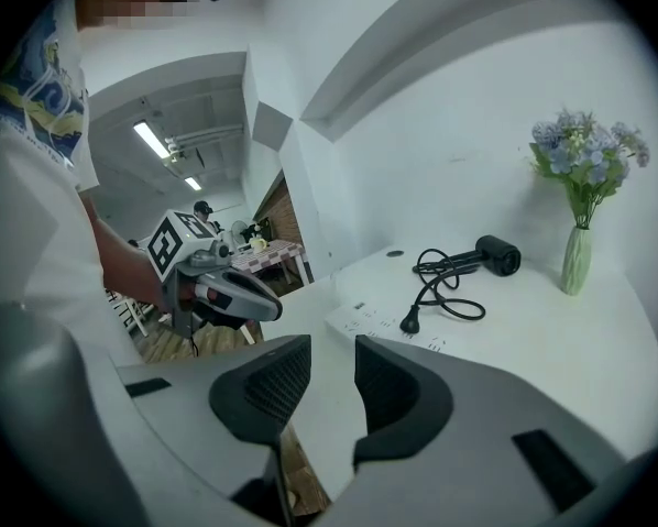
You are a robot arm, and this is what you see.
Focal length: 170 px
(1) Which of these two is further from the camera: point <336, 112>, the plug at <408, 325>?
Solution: point <336, 112>
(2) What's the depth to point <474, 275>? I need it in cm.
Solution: about 32.7cm
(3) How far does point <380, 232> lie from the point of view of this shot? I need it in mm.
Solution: about 775mm
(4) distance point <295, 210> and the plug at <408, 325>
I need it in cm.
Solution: about 111.9cm
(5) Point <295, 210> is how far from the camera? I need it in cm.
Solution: about 116.0cm
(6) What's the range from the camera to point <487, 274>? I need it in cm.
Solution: about 31.0cm
